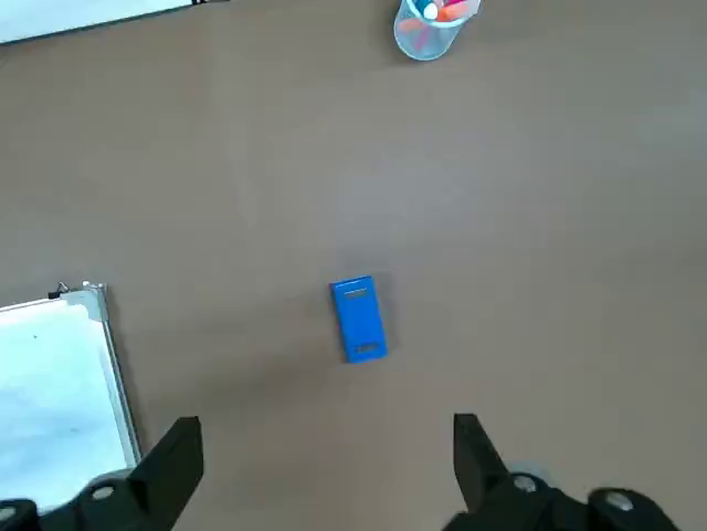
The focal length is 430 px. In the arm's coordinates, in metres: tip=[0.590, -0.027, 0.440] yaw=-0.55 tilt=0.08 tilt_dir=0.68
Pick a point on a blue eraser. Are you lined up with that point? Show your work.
Blue eraser: at (355, 293)
Where the gripper would land: (341, 298)
Error right in the image: about 0.018 m
Error up in the image: about 0.005 m
Image right, in the arm's axes = (cos(yaw), sin(yaw)) = (cos(-0.55), sin(-0.55)) = (0.853, -0.523)
Image up, in the arm's axes = (-sin(yaw), cos(yaw)) = (0.523, 0.853)
Move = error right * image right + error up * image up = 0.018 * (0.853, -0.523) + 0.005 * (0.523, 0.853) = (0.018, -0.005) m
New position = tip + move = (0.590, -0.027) + (0.018, -0.005) = (0.608, -0.032) m
Distance to move = sqrt(0.018^2 + (-0.005)^2) = 0.019 m
Lined up (within 0.02 m)? 0.019 < 0.02, so yes
